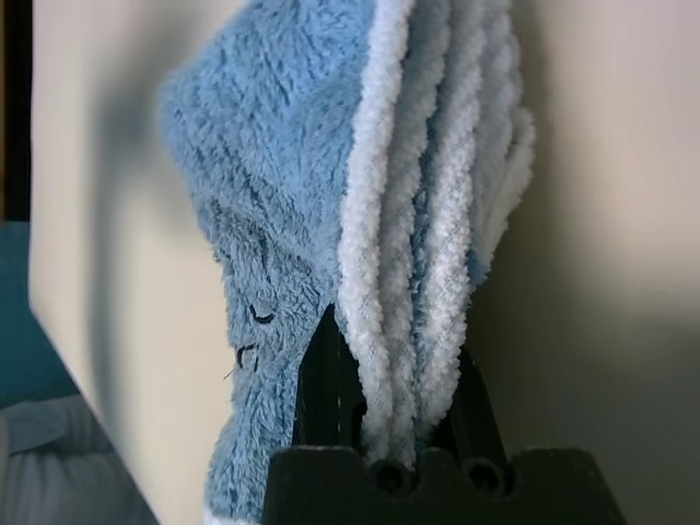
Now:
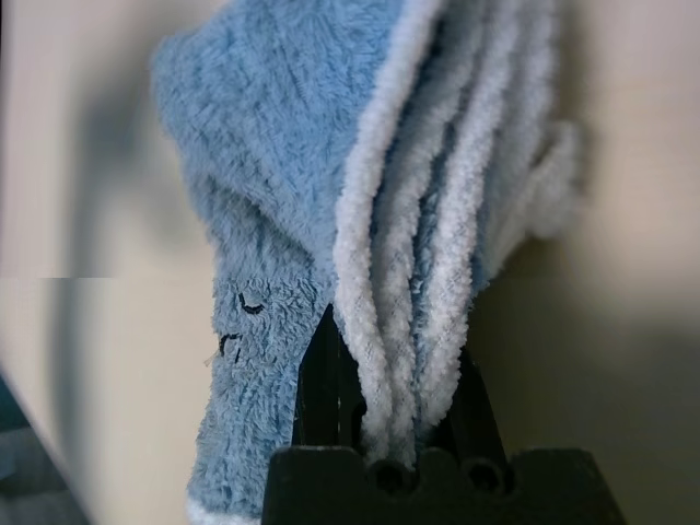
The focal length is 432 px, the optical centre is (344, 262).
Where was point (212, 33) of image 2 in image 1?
[207, 55]
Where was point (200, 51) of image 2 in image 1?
[198, 73]
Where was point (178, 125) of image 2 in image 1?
[177, 142]
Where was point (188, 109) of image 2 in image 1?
[188, 128]
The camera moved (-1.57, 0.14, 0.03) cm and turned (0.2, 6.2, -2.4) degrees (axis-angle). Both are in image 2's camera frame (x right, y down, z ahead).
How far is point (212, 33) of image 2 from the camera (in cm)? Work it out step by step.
Same point in image 1: (207, 55)
Lens distortion: small
With the camera's turn undone = (207, 55) rotated by (-0.2, -6.2, 2.4) degrees = (163, 42)
Disparity in x = 163 - 212 = -49 px
Pixels from centre = 163 - 344 = -181 px
Depth = (focal length × move right - pixels from centre × move ahead) / disparity = (432 × (-1.57) - (-181) × 0.03) / (-49) = (-678.24 - (-5.43)) / (-49) = -672.81 / (-49) = 13.7 cm
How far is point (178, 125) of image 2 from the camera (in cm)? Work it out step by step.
Same point in image 1: (177, 142)
Lens distortion: small
With the camera's turn undone = (177, 142) rotated by (-0.2, -6.2, 2.4) degrees = (126, 130)
Disparity in x = 126 - 178 = -52 px
Pixels from centre = 126 - 344 = -218 px
Depth = (focal length × move right - pixels from centre × move ahead) / disparity = (432 × (-1.57) - (-218) × 0.03) / (-52) = (-678.24 - (-6.54)) / (-52) = -671.7 / (-52) = 12.9 cm
